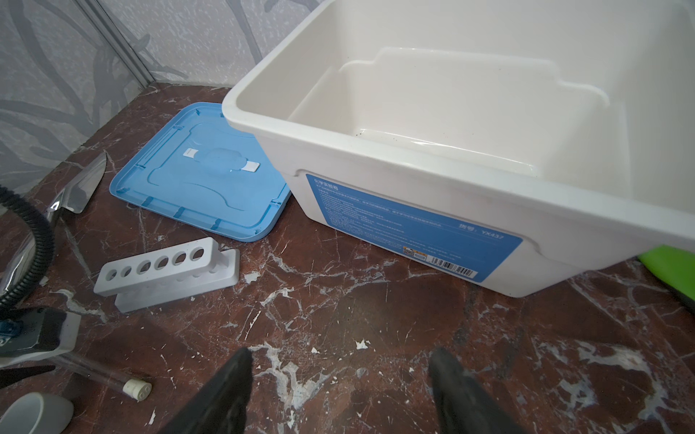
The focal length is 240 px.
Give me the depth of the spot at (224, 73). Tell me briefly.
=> Approximately 23.7 inches.
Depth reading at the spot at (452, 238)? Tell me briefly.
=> I'd estimate 8.0 inches.
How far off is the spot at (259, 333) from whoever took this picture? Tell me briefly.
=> The camera is 10.9 inches from the spot at (259, 333).
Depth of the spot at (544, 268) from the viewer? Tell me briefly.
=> Depth: 7.2 inches.
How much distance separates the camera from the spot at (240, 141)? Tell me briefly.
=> About 17.9 inches from the camera.
